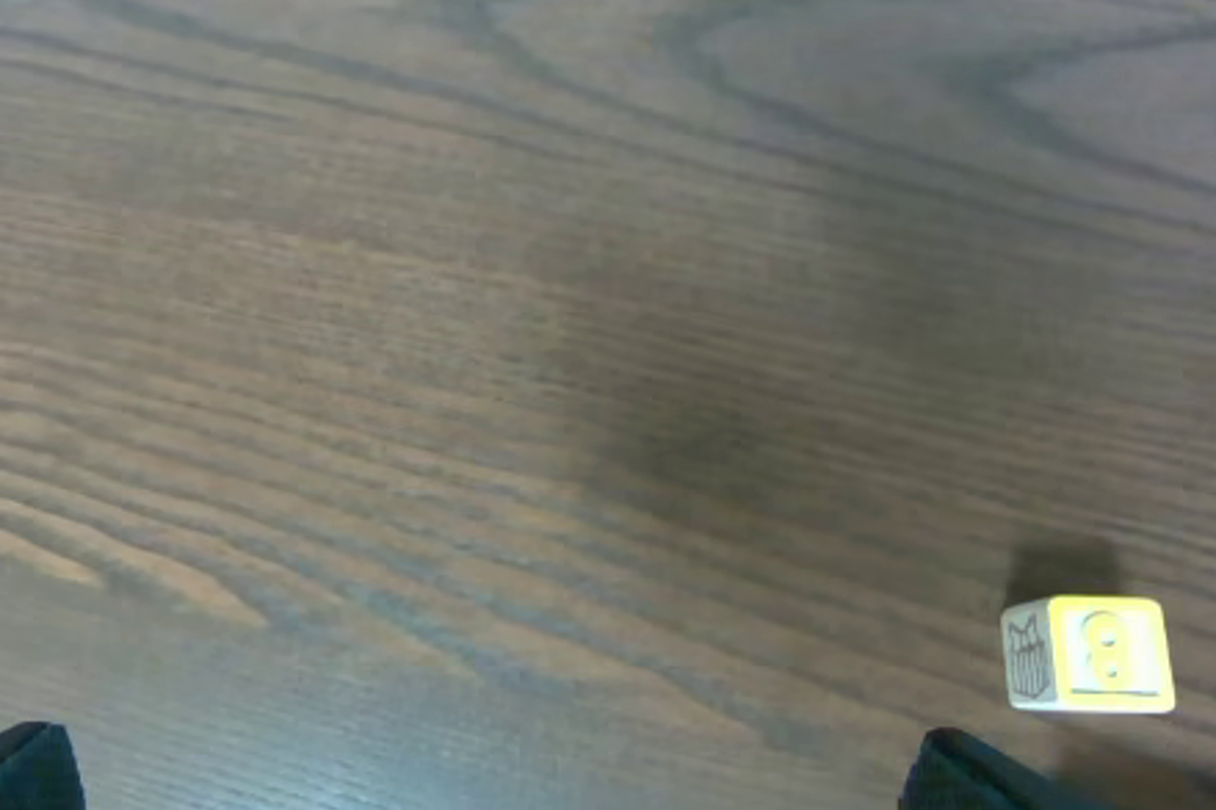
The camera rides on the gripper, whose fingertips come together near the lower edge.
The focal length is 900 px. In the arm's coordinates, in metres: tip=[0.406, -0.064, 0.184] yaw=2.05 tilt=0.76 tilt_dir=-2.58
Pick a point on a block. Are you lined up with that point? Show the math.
Block: pixel (1087, 645)
Spot straight below the gripper: (526, 746)
Gap right in the picture ≈ 0.153 m
Gap up in the picture ≈ 0.028 m
Picture right, in the arm's axes = (cos(yaw), sin(yaw)) = (cos(2.05), sin(2.05)) = (-0.461, 0.887)
Picture up, in the arm's axes = (-sin(yaw), cos(yaw)) = (-0.887, -0.461)
Move = gap right · picture right + gap up · picture up = 0.153 · (-0.461, 0.887) + 0.028 · (-0.887, -0.461) = (-0.095, 0.123) m
Target = tip + move = (0.406, -0.064) + (-0.095, 0.123) = (0.311, 0.059) m
Length of the move = √((-0.095)² + 0.123²) = 0.155 m
Lined up (within 0.02 m)? 0.155 ≥ 0.02, so no
